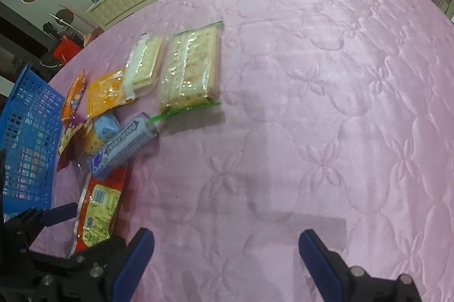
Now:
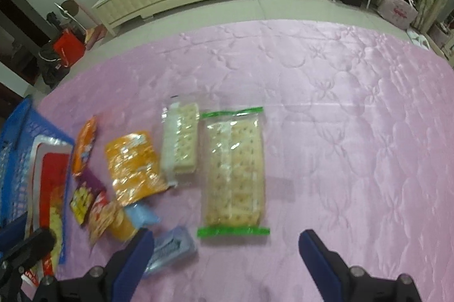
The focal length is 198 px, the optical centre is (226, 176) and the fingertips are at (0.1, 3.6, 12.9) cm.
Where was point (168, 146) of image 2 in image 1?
[131, 70]
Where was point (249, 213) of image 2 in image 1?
[199, 91]
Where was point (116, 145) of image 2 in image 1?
[96, 83]
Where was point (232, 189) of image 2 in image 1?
[184, 75]
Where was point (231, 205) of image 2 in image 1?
[181, 87]
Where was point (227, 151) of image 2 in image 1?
[183, 52]
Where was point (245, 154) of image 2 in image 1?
[200, 49]
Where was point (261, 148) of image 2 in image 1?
[216, 44]
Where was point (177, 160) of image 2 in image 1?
[137, 76]
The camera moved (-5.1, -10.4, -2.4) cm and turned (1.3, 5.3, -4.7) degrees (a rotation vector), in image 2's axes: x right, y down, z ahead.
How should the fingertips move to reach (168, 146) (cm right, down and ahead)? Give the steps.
Same point in image 1: (131, 70)
Lens distortion: too large to triangulate
Depth ≈ 20.6 cm
Right of the camera ≈ -6.3 cm
Down from the camera ≈ -3.2 cm
Offset = (right, down, depth) − fingertips = (-6.3, -3.2, 20.6) − (0.1, 3.6, 12.9) = (-6.4, -6.8, 7.7) cm
Between the fingers? no
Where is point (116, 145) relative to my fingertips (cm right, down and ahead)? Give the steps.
Same point in image 1: (96, 83)
Lens distortion: too large to triangulate
Depth ≈ 21.6 cm
Right of the camera ≈ -13.6 cm
Down from the camera ≈ -3.8 cm
Offset = (right, down, depth) − fingertips = (-13.6, -3.8, 21.6) − (0.1, 3.6, 12.9) = (-13.7, -7.4, 8.7) cm
Between the fingers? no
